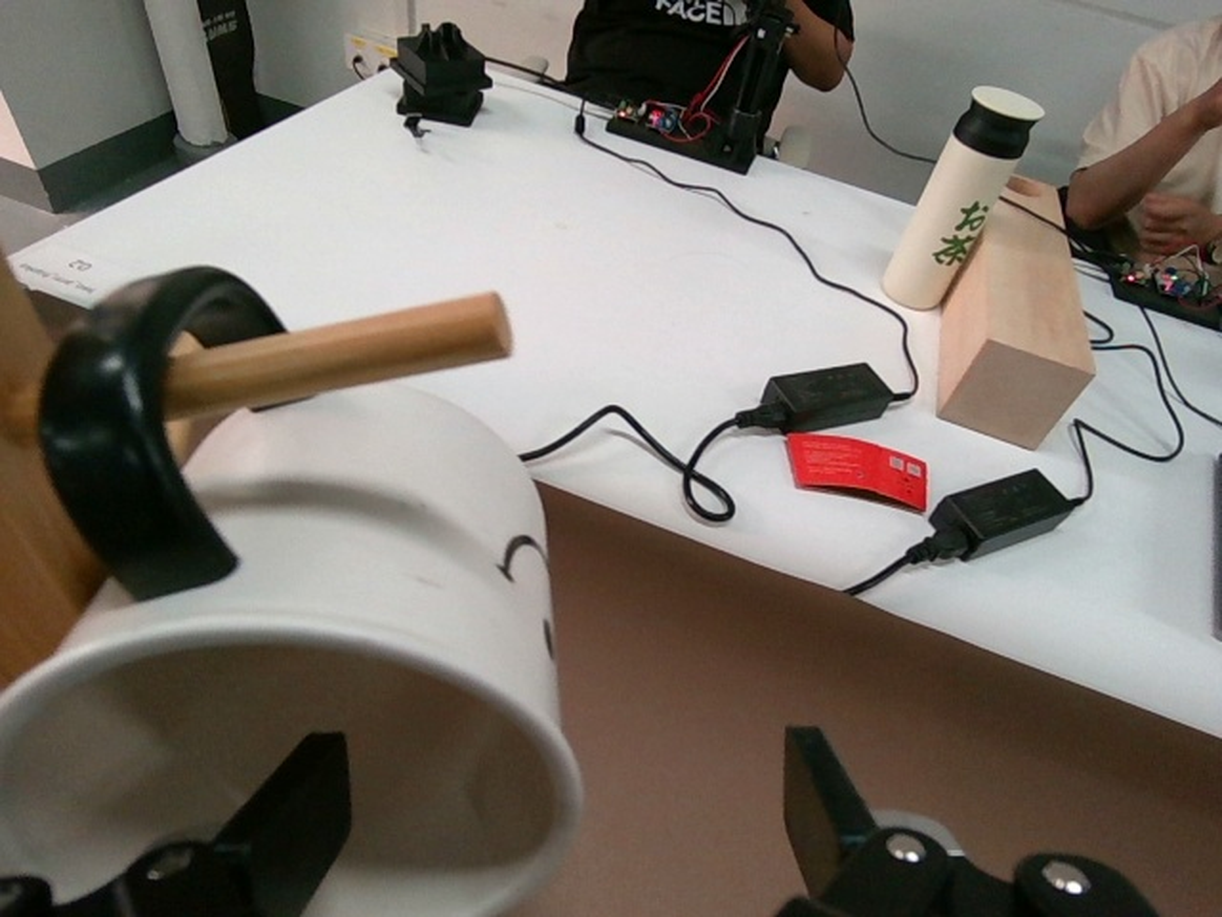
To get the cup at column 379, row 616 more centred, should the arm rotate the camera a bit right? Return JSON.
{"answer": "no"}
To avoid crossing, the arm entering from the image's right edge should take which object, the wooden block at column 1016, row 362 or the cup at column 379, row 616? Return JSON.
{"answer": "the wooden block"}
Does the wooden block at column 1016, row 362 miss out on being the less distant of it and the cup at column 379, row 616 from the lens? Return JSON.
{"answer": "yes"}
